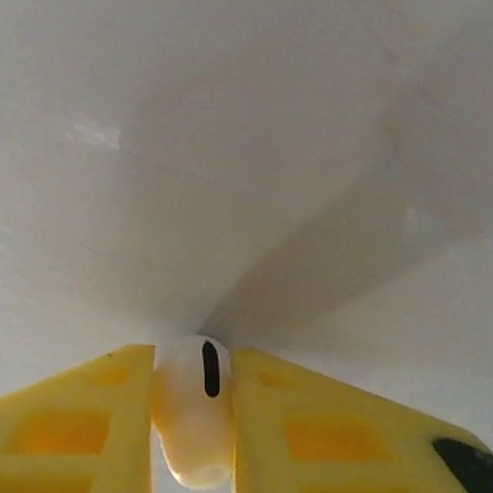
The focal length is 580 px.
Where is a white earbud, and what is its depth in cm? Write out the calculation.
Location: (192, 400)
Edge pixels: (189, 338), (195, 487)
Apparent size = sqrt((195 - 189)^2 + (487 - 338)^2) = 149 px
True size ≈ 2.2 cm
Depth = focal length * true size / apparent size = 580 * 2.2 / 149 = 8.6 cm
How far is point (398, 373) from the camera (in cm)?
9.5
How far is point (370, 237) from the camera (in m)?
0.083
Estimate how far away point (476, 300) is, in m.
0.085
